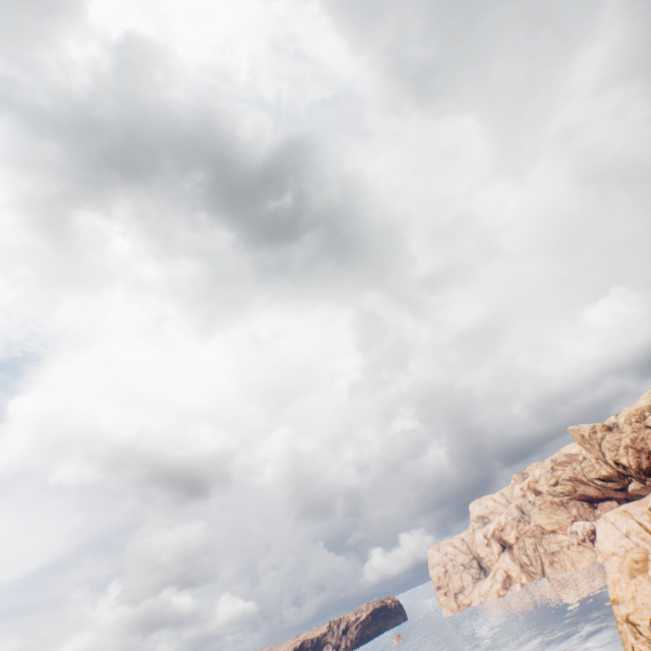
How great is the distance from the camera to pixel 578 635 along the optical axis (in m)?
75.9

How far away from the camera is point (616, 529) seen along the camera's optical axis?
204 feet

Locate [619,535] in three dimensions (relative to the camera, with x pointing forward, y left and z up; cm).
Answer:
(6125, -5541, -3953)

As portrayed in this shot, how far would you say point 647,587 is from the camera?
2181 inches

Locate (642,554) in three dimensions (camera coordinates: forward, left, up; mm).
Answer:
(56844, -55334, -40057)

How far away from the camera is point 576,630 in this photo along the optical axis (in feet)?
260

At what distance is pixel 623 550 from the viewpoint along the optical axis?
198ft

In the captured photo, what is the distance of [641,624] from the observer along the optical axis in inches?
2156

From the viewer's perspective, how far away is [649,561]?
5609 centimetres

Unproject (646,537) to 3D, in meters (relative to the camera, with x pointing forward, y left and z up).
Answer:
(56.72, -55.92, -36.96)

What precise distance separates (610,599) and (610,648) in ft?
49.5

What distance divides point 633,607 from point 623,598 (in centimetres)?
162

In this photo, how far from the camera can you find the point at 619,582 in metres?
59.0

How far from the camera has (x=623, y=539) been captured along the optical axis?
60.6 metres

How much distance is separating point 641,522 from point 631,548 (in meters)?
5.96
